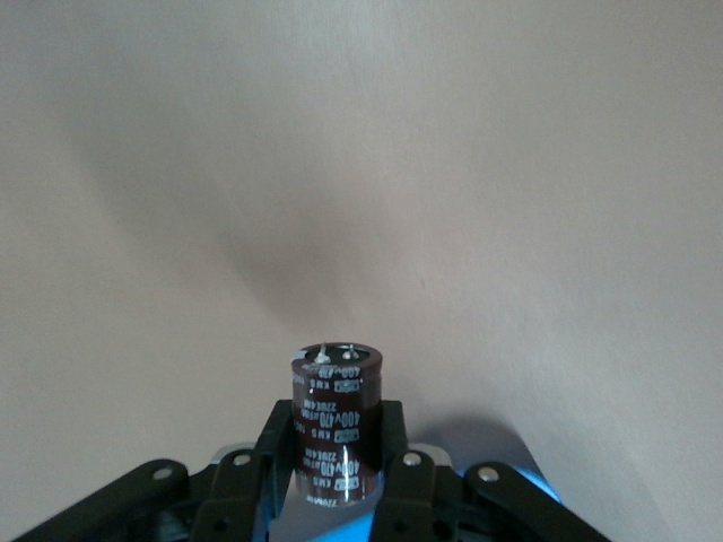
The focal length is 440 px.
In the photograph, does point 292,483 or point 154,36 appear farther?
point 292,483

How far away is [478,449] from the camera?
24.1 centimetres

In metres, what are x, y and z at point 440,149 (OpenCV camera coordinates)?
(0.037, -0.062, 0.214)

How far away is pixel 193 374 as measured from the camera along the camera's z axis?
247 millimetres

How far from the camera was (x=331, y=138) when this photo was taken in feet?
0.714

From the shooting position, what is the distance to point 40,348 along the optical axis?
0.252 metres

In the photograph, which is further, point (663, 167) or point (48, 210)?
point (48, 210)

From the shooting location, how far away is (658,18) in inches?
7.72

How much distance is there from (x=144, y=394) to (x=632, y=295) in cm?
27.2

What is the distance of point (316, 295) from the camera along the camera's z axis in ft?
0.764

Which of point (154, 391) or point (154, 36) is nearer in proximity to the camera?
point (154, 36)

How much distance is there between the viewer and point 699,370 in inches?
8.78

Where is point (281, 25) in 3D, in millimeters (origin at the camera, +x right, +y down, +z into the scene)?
(-40, -121, 210)

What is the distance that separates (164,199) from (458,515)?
20.5 cm

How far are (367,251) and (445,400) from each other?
0.091m

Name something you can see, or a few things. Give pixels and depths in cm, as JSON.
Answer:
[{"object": "upright electrolytic capacitor", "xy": [337, 431], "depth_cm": 13.3}]

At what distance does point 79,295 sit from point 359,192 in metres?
0.168

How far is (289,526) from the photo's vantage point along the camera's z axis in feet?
0.855
